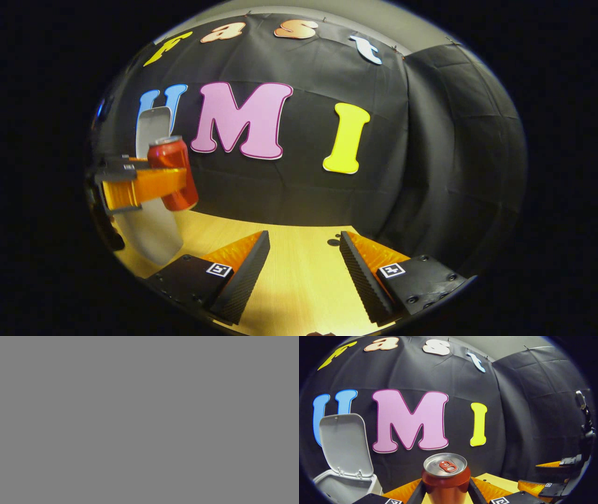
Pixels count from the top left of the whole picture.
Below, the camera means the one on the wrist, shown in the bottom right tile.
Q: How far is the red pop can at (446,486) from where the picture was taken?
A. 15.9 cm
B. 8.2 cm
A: B.
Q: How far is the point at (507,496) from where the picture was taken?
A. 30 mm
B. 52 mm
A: B.
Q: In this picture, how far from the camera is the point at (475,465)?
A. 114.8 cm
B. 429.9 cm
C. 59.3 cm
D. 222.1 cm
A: C.
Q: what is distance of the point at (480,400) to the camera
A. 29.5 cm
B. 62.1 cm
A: B.
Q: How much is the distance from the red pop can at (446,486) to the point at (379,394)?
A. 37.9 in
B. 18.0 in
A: B.
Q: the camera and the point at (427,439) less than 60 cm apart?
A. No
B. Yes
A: B.
